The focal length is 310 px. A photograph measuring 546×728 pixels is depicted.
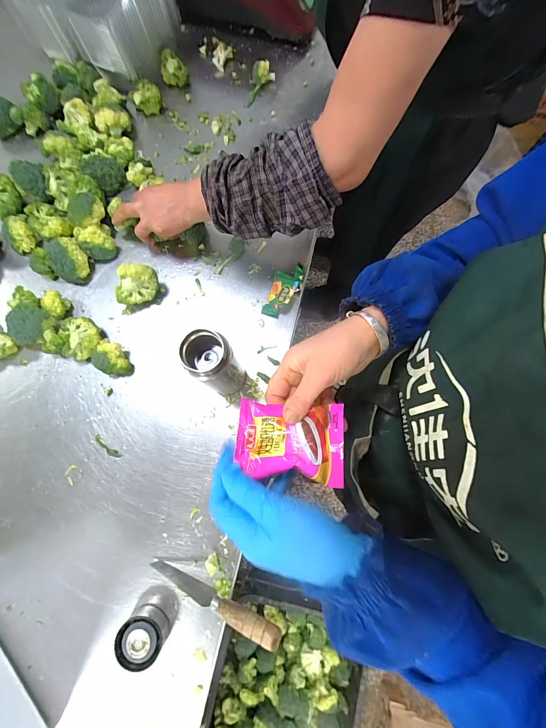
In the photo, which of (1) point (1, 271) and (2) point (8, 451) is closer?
(2) point (8, 451)

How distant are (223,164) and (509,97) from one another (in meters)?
0.45

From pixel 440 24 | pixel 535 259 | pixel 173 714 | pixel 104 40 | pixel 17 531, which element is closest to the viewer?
pixel 535 259

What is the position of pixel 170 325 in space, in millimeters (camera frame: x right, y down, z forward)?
(-182, -69, 553)

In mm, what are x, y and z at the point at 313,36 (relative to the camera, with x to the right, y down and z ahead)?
(87, -704, 667)

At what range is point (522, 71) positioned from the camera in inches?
17.09

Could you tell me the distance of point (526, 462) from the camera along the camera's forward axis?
7.07 inches

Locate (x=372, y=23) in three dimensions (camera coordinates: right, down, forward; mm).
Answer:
(91, -311, 283)

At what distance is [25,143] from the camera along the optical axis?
64.1 centimetres

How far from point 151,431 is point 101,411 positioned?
93mm

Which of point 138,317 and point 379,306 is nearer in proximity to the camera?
point 379,306

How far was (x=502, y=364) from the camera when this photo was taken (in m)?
0.20

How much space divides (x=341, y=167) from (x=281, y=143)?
0.246 ft

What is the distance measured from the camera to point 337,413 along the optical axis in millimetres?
295

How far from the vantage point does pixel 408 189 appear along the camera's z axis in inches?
23.86

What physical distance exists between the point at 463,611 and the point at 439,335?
0.20 m

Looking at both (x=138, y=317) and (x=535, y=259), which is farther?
(x=138, y=317)

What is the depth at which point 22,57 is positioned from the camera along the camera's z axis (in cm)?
69.6

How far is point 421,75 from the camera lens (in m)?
0.32

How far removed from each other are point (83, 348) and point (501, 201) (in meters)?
0.58

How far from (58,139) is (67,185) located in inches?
4.27

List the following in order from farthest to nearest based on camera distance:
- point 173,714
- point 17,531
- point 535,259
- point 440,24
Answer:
point 17,531 → point 173,714 → point 440,24 → point 535,259

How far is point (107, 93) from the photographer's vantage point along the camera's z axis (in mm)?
597
